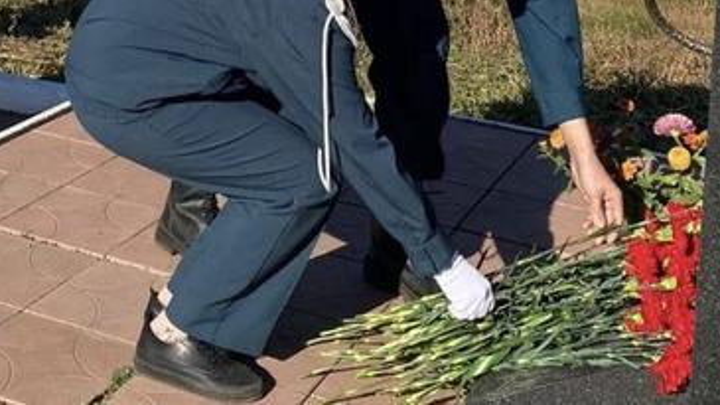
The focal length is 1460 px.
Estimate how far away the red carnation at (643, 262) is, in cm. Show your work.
Edges: (644, 239), (644, 284)
Actual size ≈ 9.4 cm
Size in pixels = 284 - 239 = 45 px
Distance = focal length · actual size / size in pixels = 1460 · 9.4 / 45 = 305.0 cm
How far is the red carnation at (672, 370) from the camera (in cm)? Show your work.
Edges: (673, 351), (673, 393)
Actual size ≈ 8.0 cm
Size in pixels = 393 - 351 = 42 px
Distance = focal length · actual size / size in pixels = 1460 · 8.0 / 42 = 278.1 cm
